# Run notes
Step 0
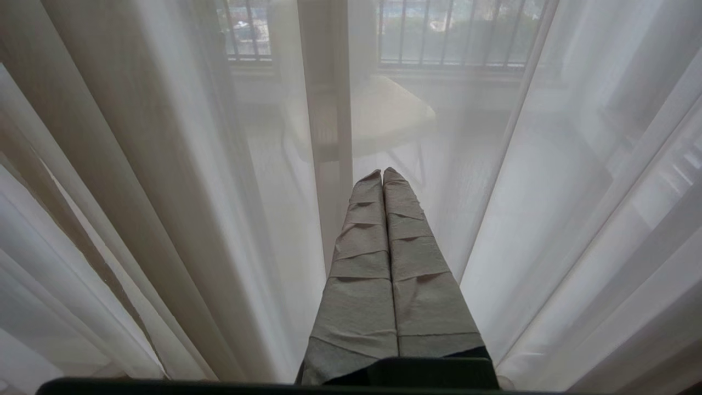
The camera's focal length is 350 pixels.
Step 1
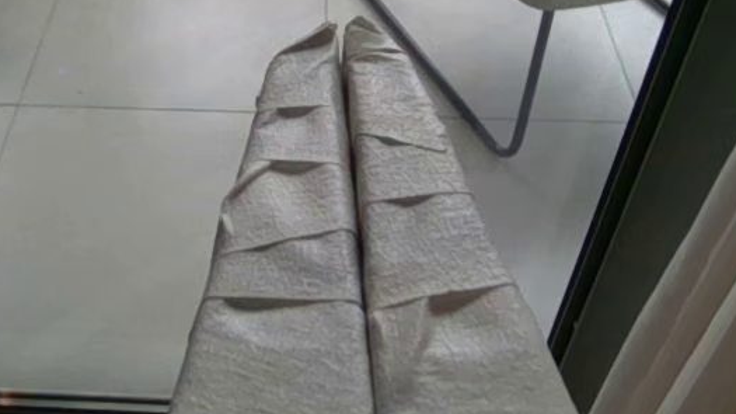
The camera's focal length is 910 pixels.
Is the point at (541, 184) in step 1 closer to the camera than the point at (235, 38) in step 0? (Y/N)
N
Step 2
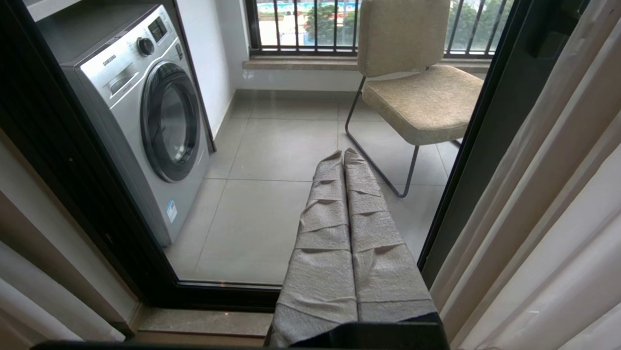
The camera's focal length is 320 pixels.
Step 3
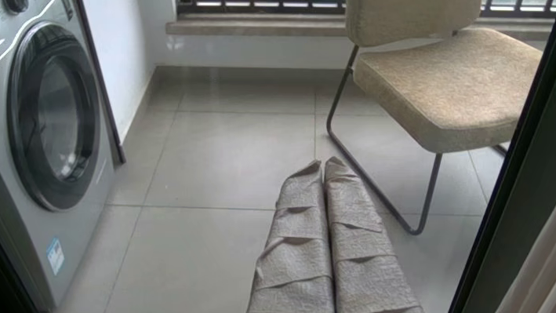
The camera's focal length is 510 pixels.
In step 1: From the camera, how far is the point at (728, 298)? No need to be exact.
about 51 cm
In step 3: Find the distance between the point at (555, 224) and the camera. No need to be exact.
about 41 cm
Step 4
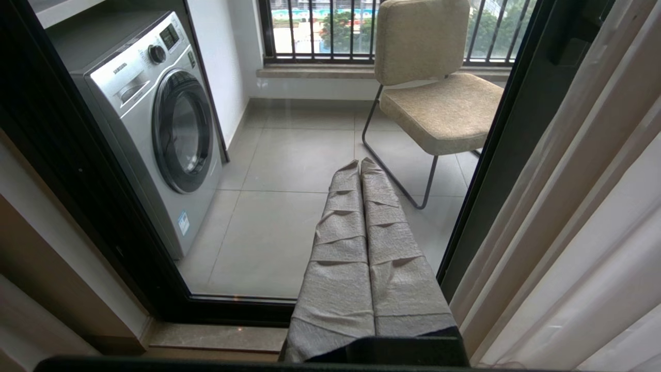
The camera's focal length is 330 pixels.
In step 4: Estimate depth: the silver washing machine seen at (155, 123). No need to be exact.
about 97 cm
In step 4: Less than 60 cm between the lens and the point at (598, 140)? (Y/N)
Y
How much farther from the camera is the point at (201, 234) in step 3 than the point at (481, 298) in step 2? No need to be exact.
85 cm
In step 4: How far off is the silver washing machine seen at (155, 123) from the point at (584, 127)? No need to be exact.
about 100 cm
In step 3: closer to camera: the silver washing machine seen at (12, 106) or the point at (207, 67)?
the silver washing machine seen at (12, 106)
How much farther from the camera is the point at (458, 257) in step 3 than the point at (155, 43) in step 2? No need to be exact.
27 cm
